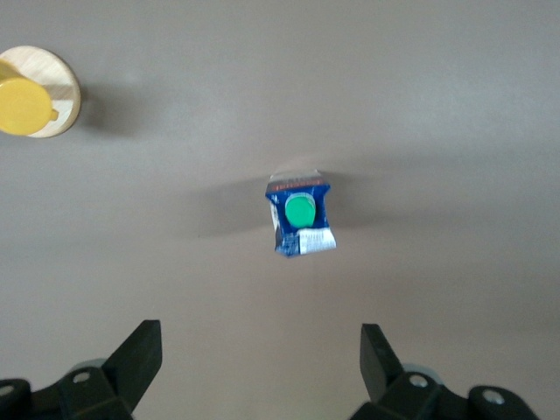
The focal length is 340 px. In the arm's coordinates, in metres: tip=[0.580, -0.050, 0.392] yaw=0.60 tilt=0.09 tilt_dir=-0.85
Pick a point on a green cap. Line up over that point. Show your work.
Green cap: pixel (300, 206)
Spot straight below the gripper: (274, 209)
Offset right in the picture ≈ 0.031 m
Offset up in the picture ≈ 0.037 m
Picture right, in the arm's axes = (cos(yaw), sin(yaw)) = (cos(0.60), sin(0.60)) = (0.825, 0.565)
Picture up, in the arm's axes = (-sin(yaw), cos(yaw)) = (-0.565, 0.825)
Move = offset right × picture right + offset up × picture up = 0.031 × (0.825, 0.565) + 0.037 × (-0.565, 0.825) = (0.005, 0.048) m
Goal = tip + move = (0.580, -0.050) + (0.005, 0.048) = (0.585, -0.002) m
Distance to move = √(0.005² + 0.048²) = 0.048 m
Lined up to begin with (within 0.02 m)? 0.048 ≥ 0.02, so no
